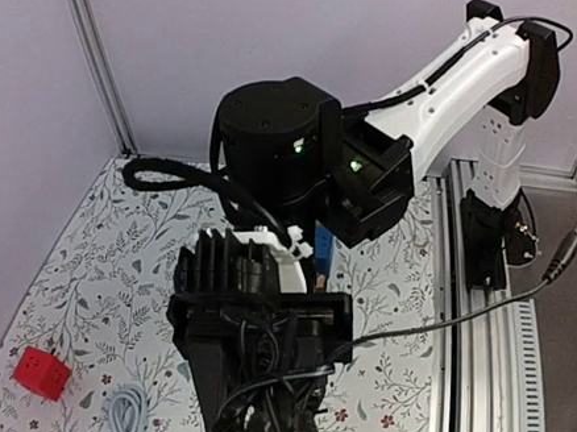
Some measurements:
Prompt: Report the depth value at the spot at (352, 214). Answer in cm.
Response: 29.9 cm.

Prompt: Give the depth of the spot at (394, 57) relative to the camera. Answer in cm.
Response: 75.1 cm.

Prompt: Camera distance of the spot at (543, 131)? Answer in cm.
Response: 78.2 cm.

